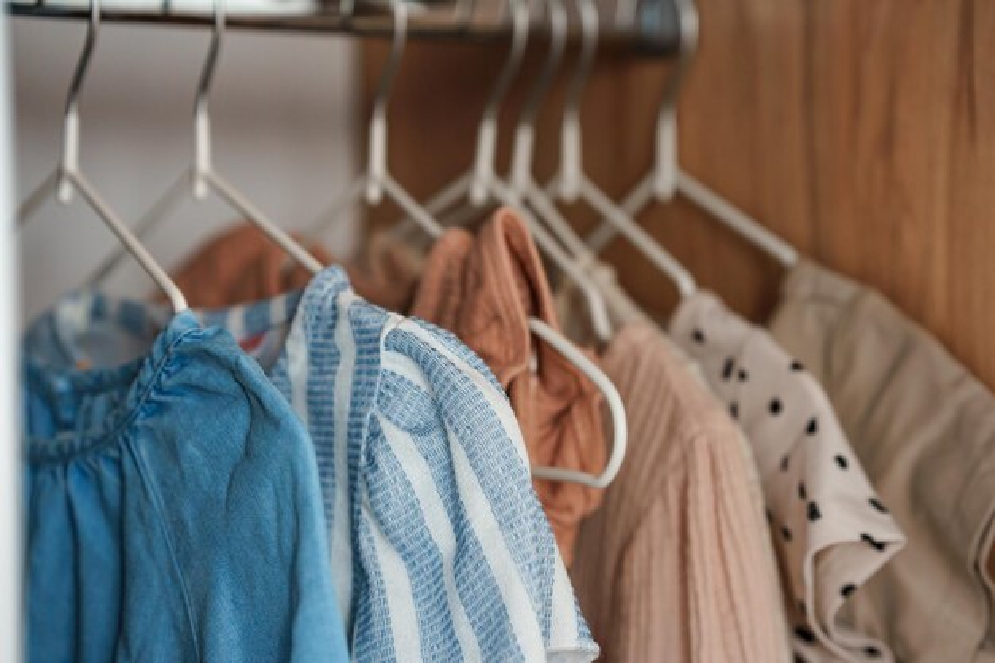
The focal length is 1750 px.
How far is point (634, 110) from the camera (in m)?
1.005
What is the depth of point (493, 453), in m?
0.699
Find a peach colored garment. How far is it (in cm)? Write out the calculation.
Pixel: (507, 344)
Endpoints: (460, 229), (590, 509)
Apparent size = sqrt((590 - 460)^2 + (509 - 229)^2) = 309 px
True size ≈ 14.0 cm
Distance from the camera = focal length * true size / apparent size = 1750 * 14.0 / 309 = 79.3 cm
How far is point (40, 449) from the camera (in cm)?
81.2
